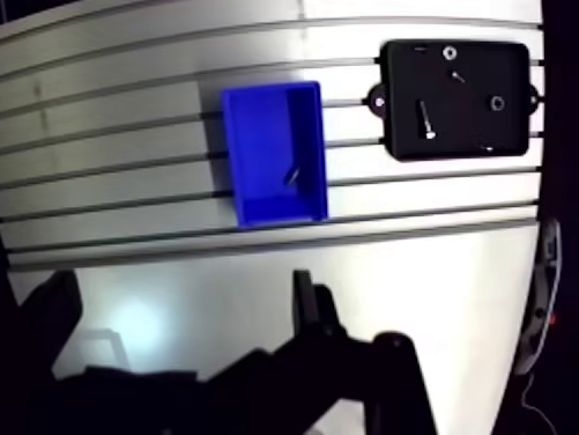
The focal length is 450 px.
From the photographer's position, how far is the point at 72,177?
53.6 centimetres

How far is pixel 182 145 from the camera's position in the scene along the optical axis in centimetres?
52.9

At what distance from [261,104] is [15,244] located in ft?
1.35

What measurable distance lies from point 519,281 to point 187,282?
492 millimetres

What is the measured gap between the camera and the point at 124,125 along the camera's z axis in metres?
0.52

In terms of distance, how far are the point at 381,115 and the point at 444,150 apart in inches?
3.87

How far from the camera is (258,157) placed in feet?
1.76

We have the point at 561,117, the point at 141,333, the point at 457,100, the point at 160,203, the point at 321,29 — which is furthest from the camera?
the point at 561,117

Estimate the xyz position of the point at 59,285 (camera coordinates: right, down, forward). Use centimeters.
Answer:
(-8.4, 2.5, 14.5)

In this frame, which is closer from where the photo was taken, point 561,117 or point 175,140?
point 175,140

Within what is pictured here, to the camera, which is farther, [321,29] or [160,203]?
[160,203]

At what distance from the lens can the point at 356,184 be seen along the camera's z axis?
0.56m

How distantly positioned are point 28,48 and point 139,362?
0.48 metres

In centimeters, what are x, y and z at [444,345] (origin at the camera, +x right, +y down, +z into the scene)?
(24.3, 19.7, 64.1)

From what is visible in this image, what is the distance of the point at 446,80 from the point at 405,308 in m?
0.32

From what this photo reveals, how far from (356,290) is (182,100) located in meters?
0.34

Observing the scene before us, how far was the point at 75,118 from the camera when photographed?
50.7 centimetres

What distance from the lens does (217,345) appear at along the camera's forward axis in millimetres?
621

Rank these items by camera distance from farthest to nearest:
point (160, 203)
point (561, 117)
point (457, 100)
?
1. point (561, 117)
2. point (160, 203)
3. point (457, 100)

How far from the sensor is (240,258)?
573 millimetres

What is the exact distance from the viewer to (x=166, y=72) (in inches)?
19.53

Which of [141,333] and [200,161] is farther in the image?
[141,333]

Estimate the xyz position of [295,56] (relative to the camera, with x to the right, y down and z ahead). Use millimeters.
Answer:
(8, -189, 497)
